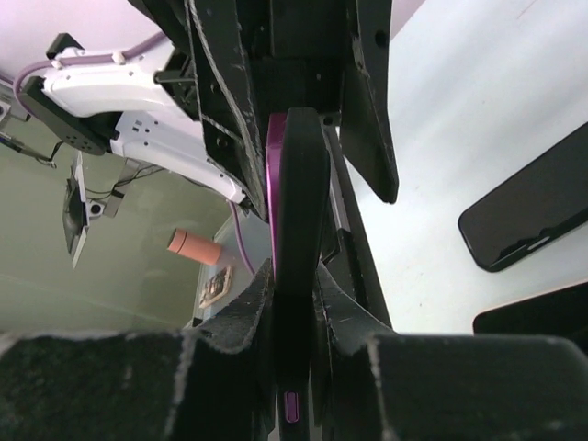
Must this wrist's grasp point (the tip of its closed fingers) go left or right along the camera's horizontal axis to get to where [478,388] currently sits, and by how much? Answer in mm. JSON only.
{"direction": "right", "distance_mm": 17}

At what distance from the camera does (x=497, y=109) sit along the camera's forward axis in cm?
39.9

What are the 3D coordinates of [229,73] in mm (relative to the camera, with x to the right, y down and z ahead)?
(-31, -66, 159)

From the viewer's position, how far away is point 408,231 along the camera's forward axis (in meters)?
0.441

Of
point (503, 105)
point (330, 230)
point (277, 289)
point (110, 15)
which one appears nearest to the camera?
point (277, 289)

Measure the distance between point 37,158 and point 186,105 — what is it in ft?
2.527

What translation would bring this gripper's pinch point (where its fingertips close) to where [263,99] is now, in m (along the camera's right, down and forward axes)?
(-0.019, -0.087, 0.055)

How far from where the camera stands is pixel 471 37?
484 millimetres

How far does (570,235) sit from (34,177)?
3.697 feet

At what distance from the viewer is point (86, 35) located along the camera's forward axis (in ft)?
2.234

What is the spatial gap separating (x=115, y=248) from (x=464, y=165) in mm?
1003

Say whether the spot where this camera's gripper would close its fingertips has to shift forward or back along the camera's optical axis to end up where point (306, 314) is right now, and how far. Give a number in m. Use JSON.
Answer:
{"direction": "back", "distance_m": 0.044}

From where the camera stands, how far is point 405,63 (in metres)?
0.600

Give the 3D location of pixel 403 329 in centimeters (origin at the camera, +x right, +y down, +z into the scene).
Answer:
(11.4, 11.5, 38.7)

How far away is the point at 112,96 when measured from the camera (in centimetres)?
37.8

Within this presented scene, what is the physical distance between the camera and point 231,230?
1.017 metres

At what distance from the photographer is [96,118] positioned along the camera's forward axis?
0.447 metres

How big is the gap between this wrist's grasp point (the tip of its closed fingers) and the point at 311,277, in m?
0.047

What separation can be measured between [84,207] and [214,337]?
78.7 centimetres

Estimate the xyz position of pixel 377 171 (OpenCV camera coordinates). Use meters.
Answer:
(0.037, -0.024, 0.169)

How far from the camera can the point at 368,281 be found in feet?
1.546

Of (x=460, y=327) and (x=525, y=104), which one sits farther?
(x=525, y=104)

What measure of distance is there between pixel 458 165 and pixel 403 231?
100 mm

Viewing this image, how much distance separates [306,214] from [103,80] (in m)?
0.364

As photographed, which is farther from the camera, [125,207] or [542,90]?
[125,207]

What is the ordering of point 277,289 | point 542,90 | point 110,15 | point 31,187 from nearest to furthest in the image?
point 277,289, point 542,90, point 110,15, point 31,187

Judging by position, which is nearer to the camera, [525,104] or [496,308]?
[496,308]
